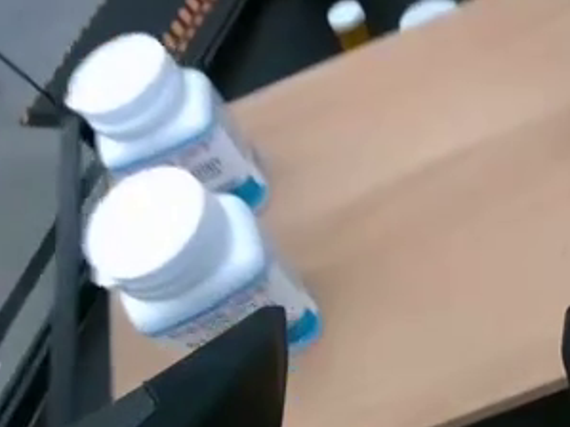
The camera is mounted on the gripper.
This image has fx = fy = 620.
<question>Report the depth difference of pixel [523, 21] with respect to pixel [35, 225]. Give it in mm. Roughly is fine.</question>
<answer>I'd say -1705 millimetres.</answer>
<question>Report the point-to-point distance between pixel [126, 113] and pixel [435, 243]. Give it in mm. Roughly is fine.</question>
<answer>125 millimetres or so.</answer>
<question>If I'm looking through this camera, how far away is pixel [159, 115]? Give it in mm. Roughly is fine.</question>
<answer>236 millimetres from the camera.</answer>
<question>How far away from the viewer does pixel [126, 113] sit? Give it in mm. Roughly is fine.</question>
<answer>Pixel [126, 113] sits about 232 millimetres away.</answer>
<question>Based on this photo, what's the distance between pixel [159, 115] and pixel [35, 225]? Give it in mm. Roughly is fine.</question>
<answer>1893 millimetres or so.</answer>
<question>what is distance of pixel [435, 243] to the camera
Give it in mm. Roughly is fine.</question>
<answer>It's roughly 237 millimetres from the lens.</answer>
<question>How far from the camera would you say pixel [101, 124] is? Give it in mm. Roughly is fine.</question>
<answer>Its depth is about 236 millimetres.</answer>
